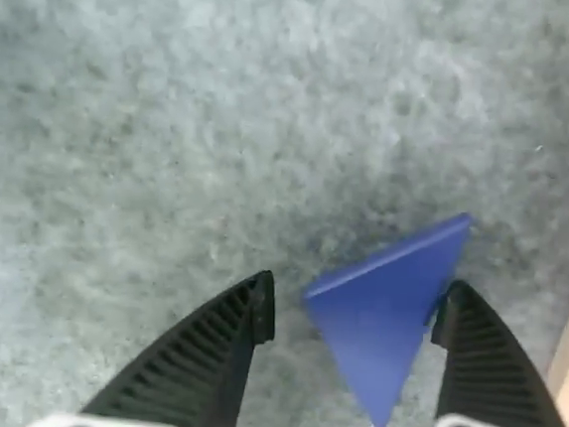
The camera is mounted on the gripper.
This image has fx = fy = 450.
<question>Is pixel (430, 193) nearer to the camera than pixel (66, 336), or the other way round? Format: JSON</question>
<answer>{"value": "pixel (430, 193)"}</answer>
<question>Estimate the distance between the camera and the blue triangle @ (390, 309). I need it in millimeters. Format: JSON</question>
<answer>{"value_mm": 122}</answer>
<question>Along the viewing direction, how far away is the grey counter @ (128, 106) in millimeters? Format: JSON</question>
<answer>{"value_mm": 128}</answer>
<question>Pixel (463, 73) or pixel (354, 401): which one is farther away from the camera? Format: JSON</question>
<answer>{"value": "pixel (354, 401)"}</answer>
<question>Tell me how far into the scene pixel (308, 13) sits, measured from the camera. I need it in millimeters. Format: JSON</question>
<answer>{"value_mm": 111}</answer>
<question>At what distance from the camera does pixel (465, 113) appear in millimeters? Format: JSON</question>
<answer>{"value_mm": 109}</answer>
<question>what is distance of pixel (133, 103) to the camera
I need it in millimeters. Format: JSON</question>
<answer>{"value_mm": 128}</answer>
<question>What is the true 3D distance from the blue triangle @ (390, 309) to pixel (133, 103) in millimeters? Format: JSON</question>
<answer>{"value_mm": 92}</answer>
